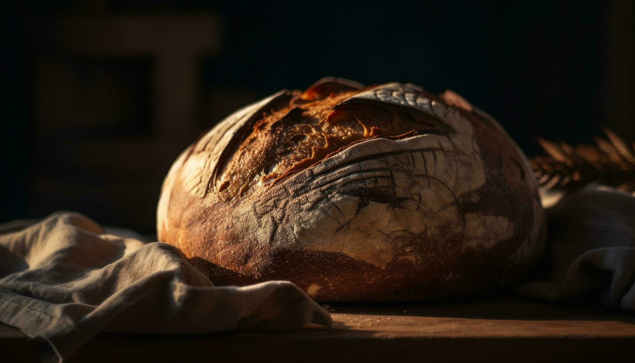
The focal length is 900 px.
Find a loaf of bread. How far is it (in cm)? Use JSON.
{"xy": [357, 196], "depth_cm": 56.0}
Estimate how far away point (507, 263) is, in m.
0.593
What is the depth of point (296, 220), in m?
0.561
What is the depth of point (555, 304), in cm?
58.0
